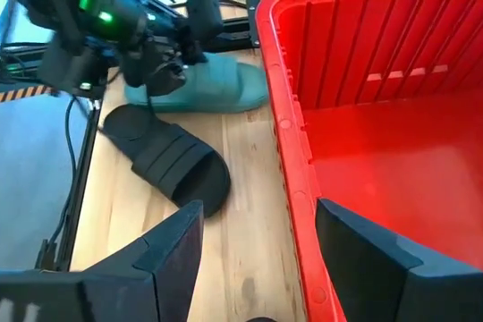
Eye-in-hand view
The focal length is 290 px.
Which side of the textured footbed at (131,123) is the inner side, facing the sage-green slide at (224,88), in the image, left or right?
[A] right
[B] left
A
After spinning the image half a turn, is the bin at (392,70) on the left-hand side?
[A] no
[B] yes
B
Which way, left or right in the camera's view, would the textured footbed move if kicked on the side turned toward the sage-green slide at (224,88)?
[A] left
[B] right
A
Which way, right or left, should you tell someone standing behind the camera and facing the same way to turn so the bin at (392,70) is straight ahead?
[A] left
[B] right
B
